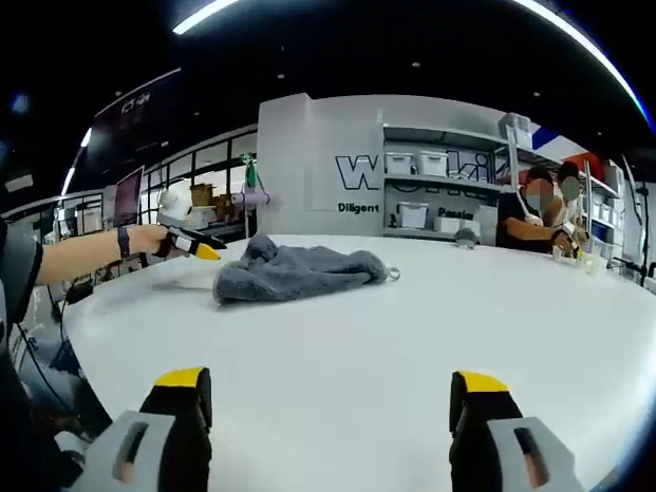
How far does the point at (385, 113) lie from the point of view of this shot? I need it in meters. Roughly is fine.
Approximately 2.72 m.
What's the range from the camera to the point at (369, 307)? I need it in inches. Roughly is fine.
Approximately 13 in.
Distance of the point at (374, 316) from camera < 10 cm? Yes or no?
No.
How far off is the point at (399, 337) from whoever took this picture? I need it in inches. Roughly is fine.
Approximately 9 in.
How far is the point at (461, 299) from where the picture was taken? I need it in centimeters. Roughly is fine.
Approximately 34 cm.
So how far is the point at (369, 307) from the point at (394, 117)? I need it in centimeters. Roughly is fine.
Approximately 320 cm.
